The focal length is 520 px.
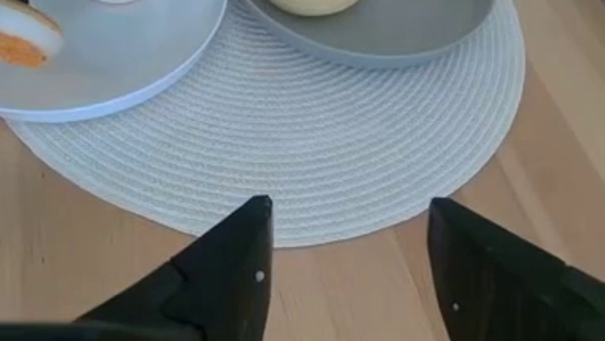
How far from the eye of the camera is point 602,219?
30.2 centimetres

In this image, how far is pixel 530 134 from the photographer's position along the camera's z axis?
0.33m

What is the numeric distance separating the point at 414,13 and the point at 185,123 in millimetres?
177

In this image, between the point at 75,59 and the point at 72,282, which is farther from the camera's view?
the point at 75,59

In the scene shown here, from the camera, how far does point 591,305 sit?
0.210 feet

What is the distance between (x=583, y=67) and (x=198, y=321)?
0.38 metres

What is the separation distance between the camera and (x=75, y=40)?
31.4 cm

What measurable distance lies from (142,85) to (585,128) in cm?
27.8

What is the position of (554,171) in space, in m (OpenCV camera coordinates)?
(0.153, 0.000, 0.314)

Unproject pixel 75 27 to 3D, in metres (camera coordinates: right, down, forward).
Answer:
(-0.142, -0.089, 0.319)

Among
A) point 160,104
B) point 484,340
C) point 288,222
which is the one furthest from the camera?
point 160,104

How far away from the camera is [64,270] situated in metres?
0.25

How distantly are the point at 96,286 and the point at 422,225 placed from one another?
17.1 centimetres

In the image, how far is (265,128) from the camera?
30.4cm

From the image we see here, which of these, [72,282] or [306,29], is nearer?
[72,282]

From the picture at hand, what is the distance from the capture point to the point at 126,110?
29.8cm

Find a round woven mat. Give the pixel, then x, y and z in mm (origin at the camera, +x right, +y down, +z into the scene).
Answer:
[320,133], at (11, -23, 307)

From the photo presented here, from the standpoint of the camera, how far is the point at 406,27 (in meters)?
0.35
